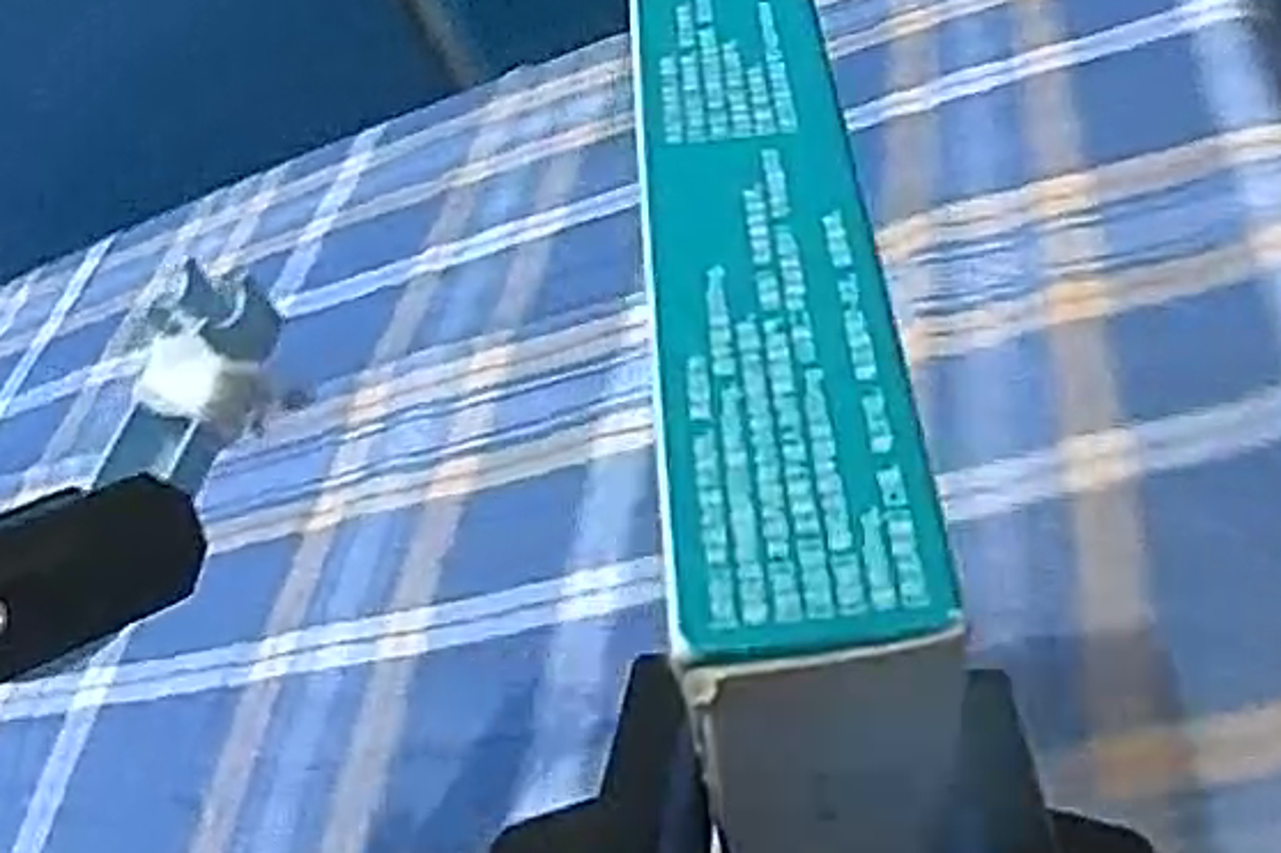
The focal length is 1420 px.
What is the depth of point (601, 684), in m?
0.261
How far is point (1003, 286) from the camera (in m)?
0.307
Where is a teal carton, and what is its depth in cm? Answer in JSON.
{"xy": [817, 610], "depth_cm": 9.0}
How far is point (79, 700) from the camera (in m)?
0.320
